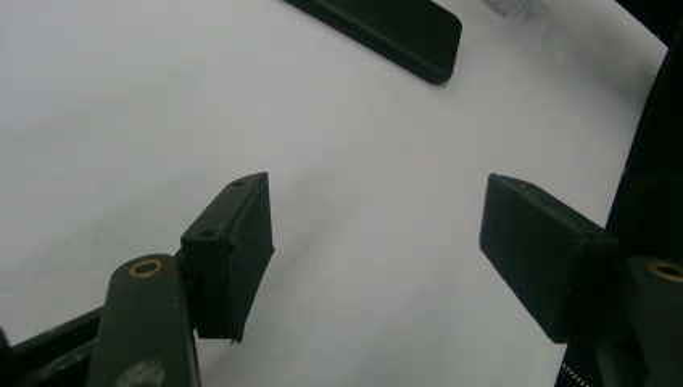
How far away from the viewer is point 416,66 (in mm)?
228

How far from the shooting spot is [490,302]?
0.583 feet

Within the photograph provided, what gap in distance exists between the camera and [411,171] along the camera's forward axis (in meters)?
0.196

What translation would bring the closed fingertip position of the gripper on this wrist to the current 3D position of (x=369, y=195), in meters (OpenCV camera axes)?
(0.004, -0.001, 0.068)

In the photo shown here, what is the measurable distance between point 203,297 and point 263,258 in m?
0.027

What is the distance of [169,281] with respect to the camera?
0.065m

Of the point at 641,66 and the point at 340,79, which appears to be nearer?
the point at 340,79

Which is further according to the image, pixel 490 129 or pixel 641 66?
pixel 641 66

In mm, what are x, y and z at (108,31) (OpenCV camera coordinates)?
(-112, -78, 166)

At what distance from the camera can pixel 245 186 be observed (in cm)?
9.3

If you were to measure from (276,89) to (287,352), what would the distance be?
12.9 centimetres

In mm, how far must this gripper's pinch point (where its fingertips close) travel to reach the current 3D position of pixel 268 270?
60

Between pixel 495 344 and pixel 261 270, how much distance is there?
132mm

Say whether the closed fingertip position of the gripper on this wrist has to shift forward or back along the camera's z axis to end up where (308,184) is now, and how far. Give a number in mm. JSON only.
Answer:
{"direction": "forward", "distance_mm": 57}

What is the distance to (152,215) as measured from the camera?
13.8 centimetres

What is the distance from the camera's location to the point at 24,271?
0.116 m

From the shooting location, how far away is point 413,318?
0.522 ft

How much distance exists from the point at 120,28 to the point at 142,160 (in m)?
0.075

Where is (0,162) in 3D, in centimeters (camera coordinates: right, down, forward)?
(-12.5, -1.2, 12.7)

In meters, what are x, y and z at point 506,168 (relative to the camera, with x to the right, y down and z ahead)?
(0.107, -0.016, 0.226)

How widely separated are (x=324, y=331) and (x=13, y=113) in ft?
0.491

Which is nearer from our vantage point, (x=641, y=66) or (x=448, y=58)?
(x=448, y=58)

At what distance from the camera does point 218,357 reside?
126 mm

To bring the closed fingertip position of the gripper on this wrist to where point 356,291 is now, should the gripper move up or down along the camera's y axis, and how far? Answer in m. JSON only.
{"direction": "down", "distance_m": 0.041}

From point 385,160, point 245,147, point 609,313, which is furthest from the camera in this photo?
point 385,160

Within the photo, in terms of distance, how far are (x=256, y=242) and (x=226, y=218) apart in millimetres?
16

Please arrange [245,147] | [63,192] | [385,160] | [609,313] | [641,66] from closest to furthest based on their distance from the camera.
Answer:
[609,313]
[63,192]
[245,147]
[385,160]
[641,66]
